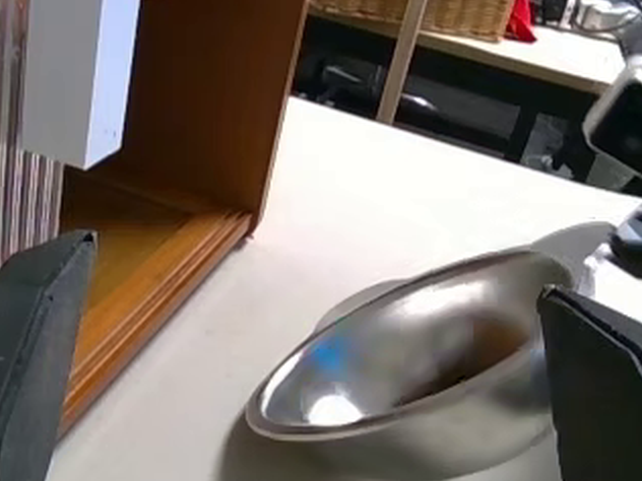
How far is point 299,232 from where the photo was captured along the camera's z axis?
0.518m

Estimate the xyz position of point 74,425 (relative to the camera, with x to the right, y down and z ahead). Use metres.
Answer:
(-0.102, 0.077, 0.327)

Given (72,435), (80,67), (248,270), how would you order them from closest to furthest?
(80,67), (72,435), (248,270)

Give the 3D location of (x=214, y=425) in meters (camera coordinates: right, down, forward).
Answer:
(-0.047, 0.080, 0.347)

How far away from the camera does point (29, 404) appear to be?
0.077 meters

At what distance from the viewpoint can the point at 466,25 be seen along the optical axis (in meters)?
1.076

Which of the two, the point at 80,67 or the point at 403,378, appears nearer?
the point at 80,67

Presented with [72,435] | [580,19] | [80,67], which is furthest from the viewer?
[580,19]

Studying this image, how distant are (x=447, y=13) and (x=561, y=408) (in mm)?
1022

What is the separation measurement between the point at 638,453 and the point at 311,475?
0.861 ft

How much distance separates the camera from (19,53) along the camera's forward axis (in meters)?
0.196

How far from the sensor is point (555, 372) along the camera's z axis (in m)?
0.110

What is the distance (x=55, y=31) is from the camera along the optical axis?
194mm

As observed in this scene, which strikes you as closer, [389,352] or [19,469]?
[19,469]

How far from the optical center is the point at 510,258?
1.248ft

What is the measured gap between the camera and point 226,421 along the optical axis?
352mm

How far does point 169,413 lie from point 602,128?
232 millimetres

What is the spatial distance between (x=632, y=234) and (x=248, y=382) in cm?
18.2

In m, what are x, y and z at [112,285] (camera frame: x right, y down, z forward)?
(-0.102, 0.022, 0.387)

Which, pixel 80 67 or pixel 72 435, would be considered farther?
pixel 72 435

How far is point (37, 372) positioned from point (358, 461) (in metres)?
0.243

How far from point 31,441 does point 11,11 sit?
140mm

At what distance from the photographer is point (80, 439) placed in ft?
1.050
